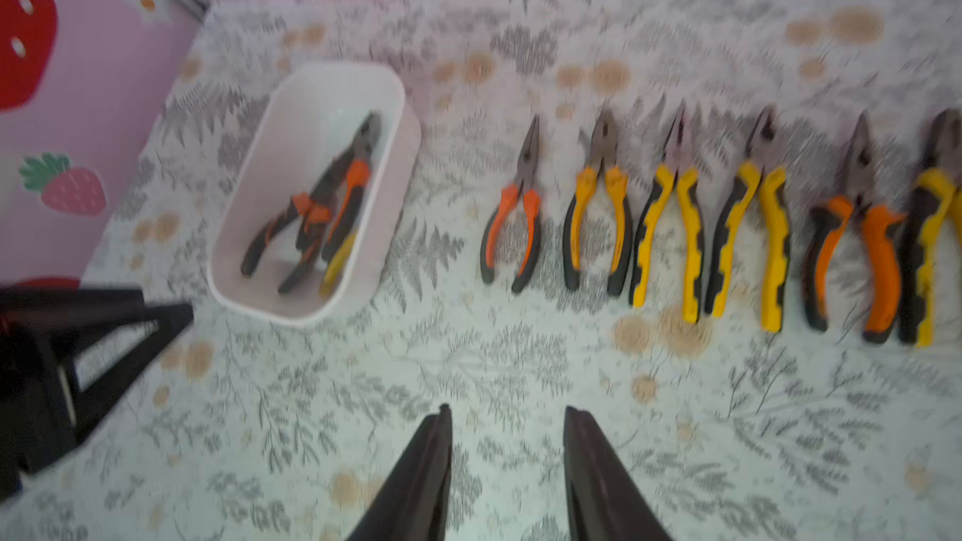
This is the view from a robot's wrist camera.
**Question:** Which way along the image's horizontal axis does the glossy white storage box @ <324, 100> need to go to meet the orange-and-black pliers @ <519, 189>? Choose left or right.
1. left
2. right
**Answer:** 2.

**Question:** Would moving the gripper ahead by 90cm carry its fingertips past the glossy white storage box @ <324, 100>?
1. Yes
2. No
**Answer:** 1.

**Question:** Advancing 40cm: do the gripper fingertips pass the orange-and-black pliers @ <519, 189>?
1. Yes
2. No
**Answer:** 1.

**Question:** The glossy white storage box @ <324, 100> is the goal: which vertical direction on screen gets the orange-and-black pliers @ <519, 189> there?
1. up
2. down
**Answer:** 1.

